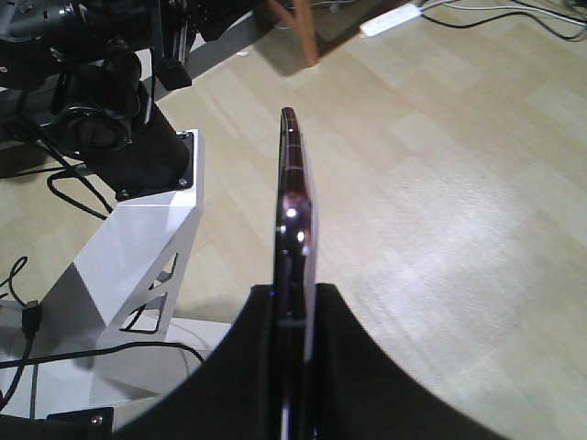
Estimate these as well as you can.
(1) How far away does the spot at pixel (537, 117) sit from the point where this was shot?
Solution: about 136.7cm
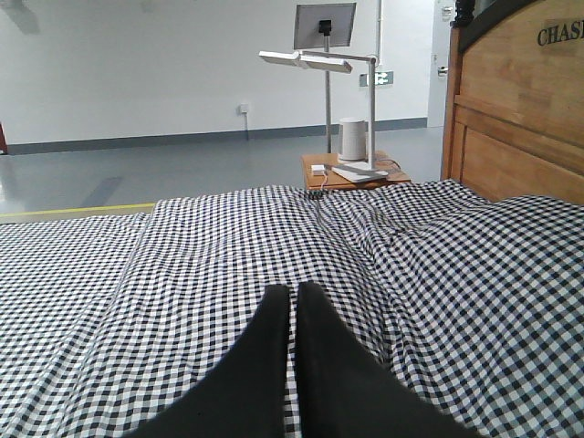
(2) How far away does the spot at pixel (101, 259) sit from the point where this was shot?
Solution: about 120.5cm
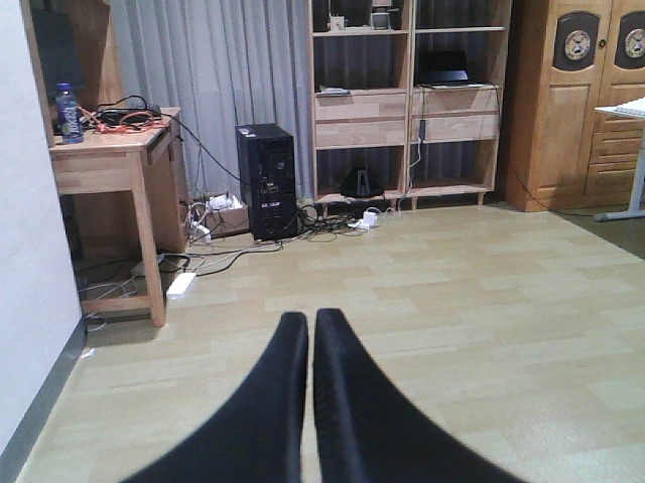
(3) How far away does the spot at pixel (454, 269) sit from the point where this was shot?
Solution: about 240.3cm
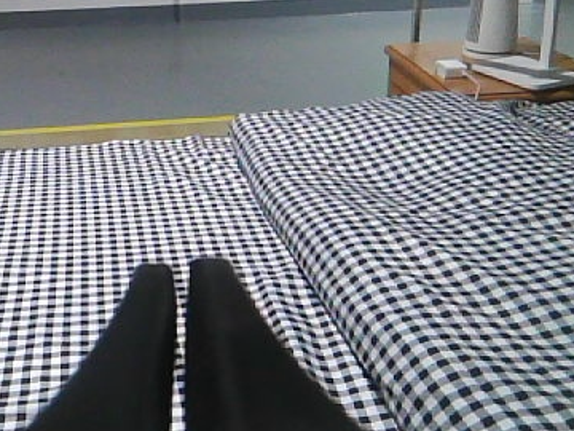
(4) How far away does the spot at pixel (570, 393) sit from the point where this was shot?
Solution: about 74.0cm
